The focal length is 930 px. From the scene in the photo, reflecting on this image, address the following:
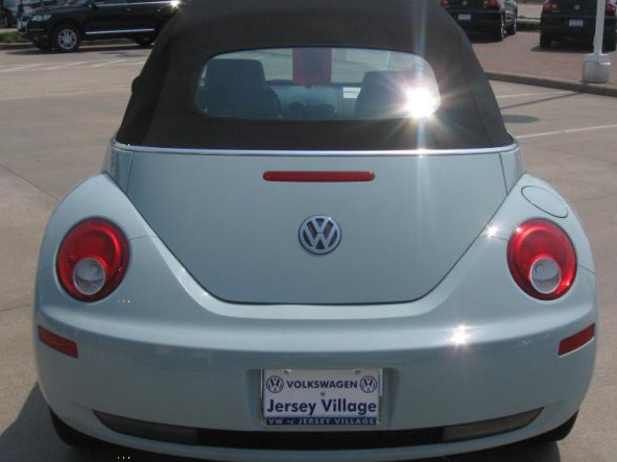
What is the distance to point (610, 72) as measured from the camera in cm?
1586

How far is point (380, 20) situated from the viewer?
3577 millimetres

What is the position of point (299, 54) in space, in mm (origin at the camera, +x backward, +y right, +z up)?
(-3514, -35, 661)

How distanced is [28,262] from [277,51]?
2.96m

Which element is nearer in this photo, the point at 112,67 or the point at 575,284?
the point at 575,284

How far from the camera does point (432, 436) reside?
2.74 m

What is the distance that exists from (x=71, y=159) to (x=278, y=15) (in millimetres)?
5957

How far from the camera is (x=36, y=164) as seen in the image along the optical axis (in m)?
8.92

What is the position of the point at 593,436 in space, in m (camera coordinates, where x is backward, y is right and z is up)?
(-3.56, 1.10, -0.79)

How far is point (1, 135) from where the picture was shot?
10.7 m

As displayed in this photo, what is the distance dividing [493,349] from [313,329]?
523 mm

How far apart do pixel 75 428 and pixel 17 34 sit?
26.6m

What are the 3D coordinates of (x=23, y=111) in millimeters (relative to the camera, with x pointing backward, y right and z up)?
(-12853, -3890, 1638)

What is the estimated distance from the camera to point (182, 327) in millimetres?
2694

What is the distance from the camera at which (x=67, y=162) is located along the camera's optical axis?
897 centimetres

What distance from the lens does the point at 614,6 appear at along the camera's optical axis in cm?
2136

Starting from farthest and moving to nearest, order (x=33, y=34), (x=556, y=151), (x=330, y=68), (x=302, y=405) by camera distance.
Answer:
(x=33, y=34) → (x=556, y=151) → (x=330, y=68) → (x=302, y=405)

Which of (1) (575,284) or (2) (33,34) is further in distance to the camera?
(2) (33,34)

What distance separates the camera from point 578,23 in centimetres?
2118

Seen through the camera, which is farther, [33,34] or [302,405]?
[33,34]

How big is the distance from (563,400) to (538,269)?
1.37ft

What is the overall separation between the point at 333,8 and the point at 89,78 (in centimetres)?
1441

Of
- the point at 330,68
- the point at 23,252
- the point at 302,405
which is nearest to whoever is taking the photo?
the point at 302,405
